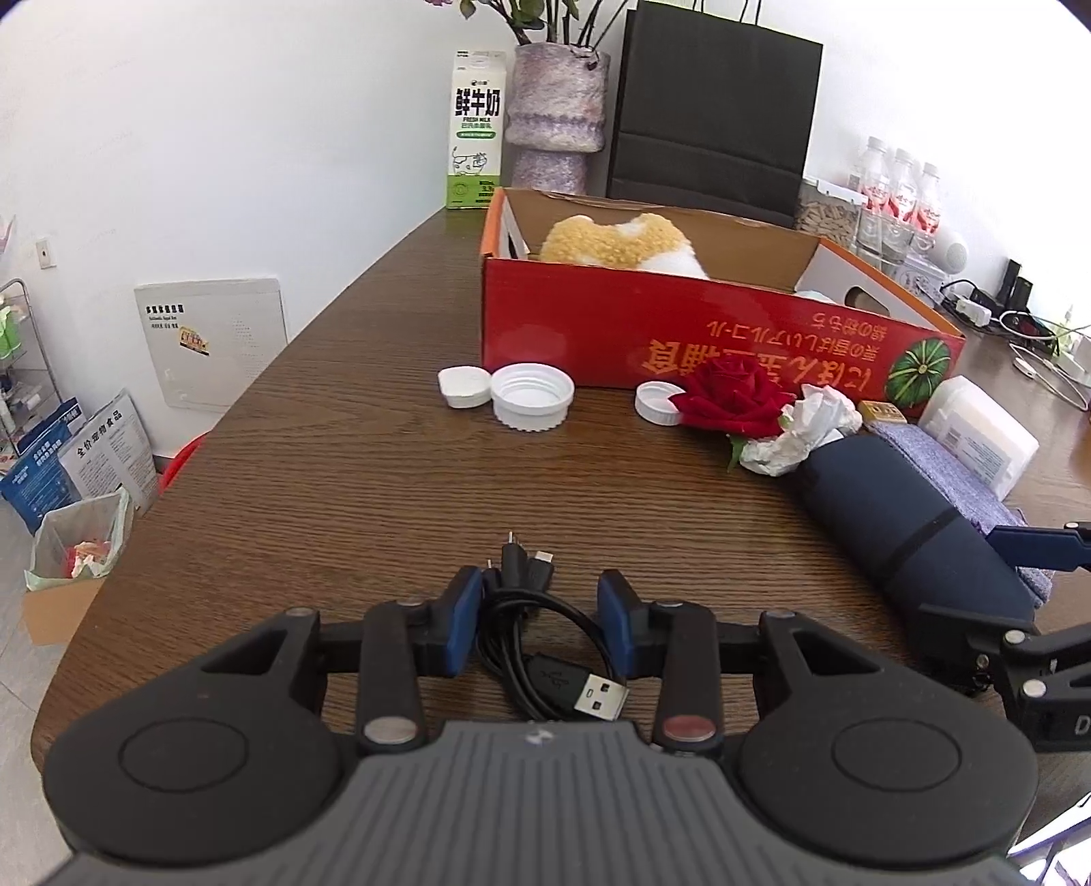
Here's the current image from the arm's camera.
The z-distance from the camera to the yellow-and-white plush toy is 31.0 centimeters.
The small white cap measures 2.6 centimeters across.
In the real scene, the red cardboard box at (682, 334) and the wooden table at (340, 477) are separated by 18.4 centimeters, point to point.
The distance between the lens and the small white cap is 25.3 centimeters.
